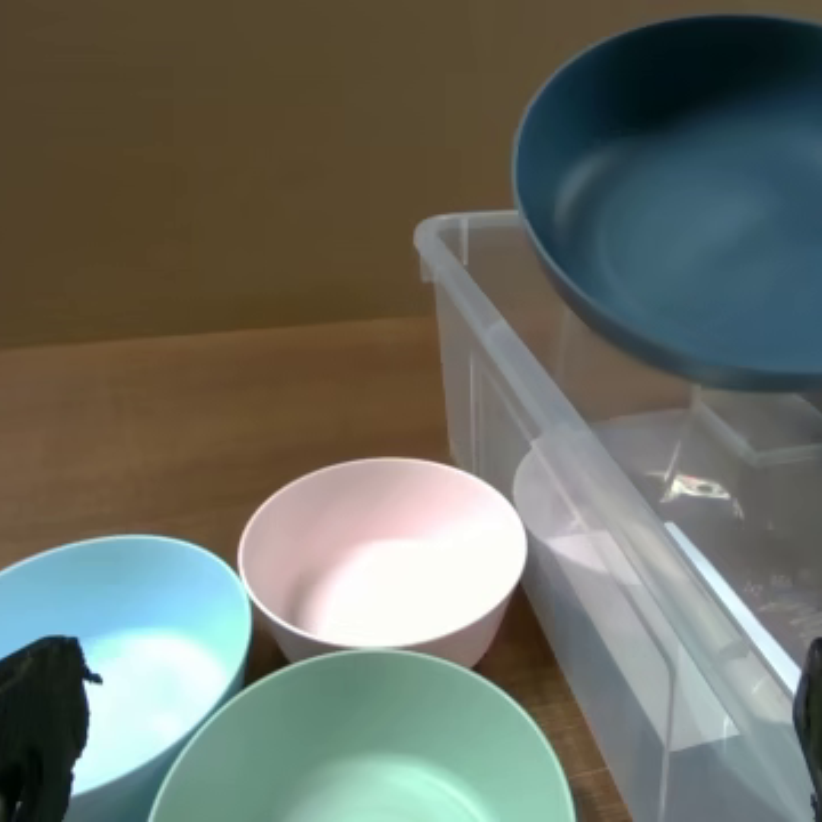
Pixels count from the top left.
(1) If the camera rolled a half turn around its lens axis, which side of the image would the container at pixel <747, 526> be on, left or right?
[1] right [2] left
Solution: [2] left
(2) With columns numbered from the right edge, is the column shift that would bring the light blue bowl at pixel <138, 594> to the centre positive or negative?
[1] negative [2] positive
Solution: [1] negative
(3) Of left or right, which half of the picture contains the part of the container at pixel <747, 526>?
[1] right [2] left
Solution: [1] right
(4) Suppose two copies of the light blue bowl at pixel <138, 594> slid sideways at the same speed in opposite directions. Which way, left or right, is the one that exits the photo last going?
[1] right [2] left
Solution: [1] right
